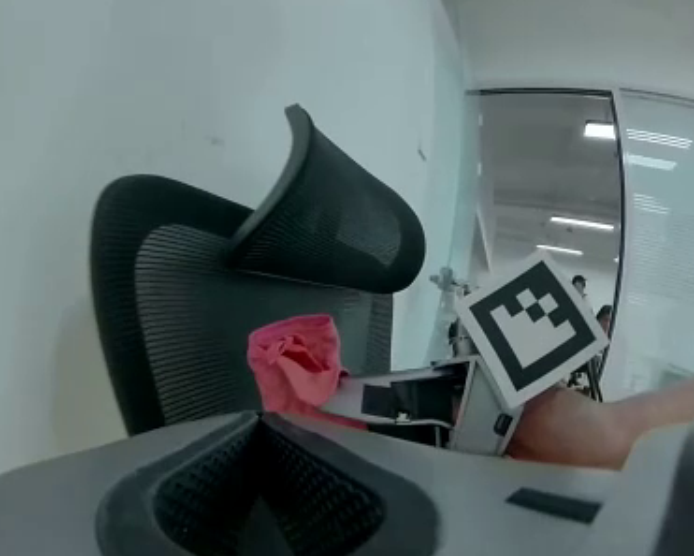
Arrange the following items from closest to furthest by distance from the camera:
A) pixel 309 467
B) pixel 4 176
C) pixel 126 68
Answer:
pixel 309 467 → pixel 4 176 → pixel 126 68

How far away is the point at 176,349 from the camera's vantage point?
0.195 m

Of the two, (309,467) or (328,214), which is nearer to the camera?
(309,467)

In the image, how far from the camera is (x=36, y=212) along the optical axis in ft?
0.472

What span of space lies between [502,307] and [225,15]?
17.81 inches

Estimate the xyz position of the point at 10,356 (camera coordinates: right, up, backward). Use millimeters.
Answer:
(-291, -77, -131)

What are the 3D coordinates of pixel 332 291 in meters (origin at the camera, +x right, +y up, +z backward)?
(-0.020, -0.018, -0.397)

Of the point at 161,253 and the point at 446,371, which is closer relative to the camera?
the point at 446,371

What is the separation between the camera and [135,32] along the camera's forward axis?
7.23 inches

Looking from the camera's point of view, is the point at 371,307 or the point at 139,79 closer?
the point at 139,79

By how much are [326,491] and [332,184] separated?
0.299 meters

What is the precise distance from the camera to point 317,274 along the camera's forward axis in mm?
339

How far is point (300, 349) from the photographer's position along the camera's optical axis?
20.7cm

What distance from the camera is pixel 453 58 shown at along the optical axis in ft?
4.625

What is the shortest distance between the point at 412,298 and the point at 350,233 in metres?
0.762

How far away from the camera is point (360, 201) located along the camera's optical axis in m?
0.379

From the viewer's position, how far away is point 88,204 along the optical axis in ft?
0.609

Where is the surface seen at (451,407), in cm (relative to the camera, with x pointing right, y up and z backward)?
(6.4, -7.4, -16.3)

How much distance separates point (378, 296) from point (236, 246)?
37.1 cm

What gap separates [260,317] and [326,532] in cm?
23.0

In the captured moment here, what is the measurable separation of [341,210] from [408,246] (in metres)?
0.157

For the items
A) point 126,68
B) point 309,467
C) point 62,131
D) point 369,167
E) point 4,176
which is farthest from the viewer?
point 369,167

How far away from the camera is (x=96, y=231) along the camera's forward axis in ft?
0.429
